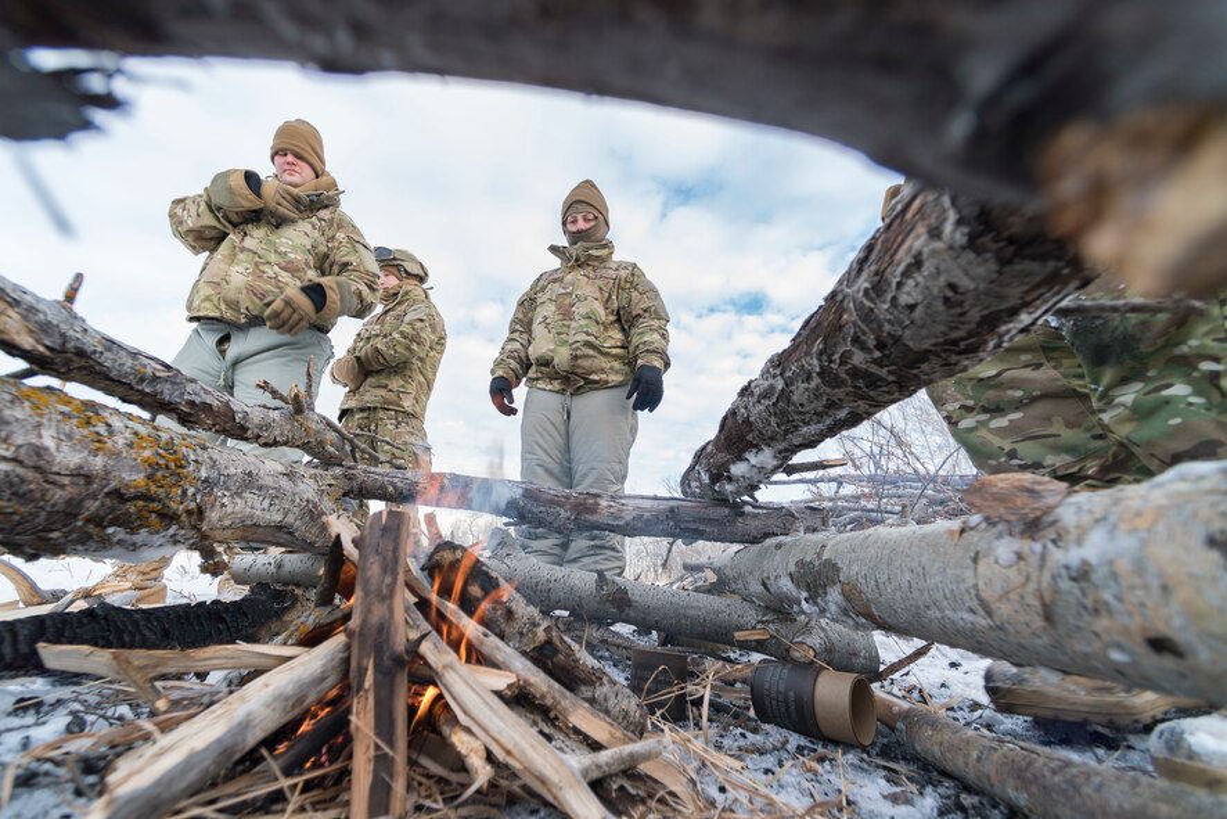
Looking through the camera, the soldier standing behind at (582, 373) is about 2.82 m away.
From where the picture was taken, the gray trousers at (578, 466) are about 2.84 m away.
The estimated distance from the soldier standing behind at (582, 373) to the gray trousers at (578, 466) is 0.40 m.
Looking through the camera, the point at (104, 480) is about 1.15 m away.
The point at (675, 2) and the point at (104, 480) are 1.19 m apart.
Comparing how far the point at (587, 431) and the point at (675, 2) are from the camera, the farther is the point at (587, 431).
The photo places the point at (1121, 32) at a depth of 0.57 m.
